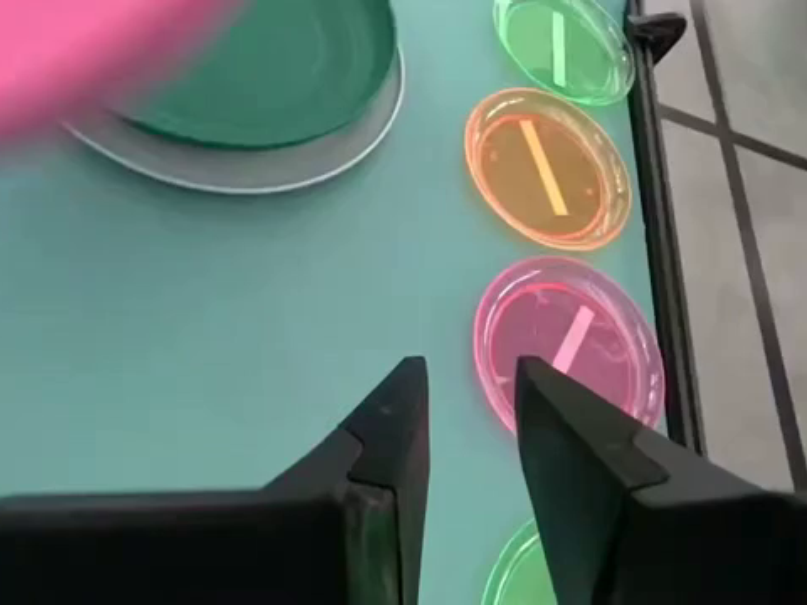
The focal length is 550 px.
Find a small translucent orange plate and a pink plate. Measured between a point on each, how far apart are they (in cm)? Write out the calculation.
Small translucent orange plate: pixel (547, 168), depth ≈ 47.0 cm
Pink plate: pixel (559, 316), depth ≈ 41.5 cm
Offset in the image plane ≈ 12.6 cm
Depth offset = 47.0 - 41.5 = 5.5 cm
Distance = sqrt(offset in the image plane^2 + depth offset^2) = sqrt(12.6^2 + 5.5^2) = 13.7 cm
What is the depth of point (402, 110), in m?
0.44
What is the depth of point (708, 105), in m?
2.12
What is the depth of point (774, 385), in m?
1.64
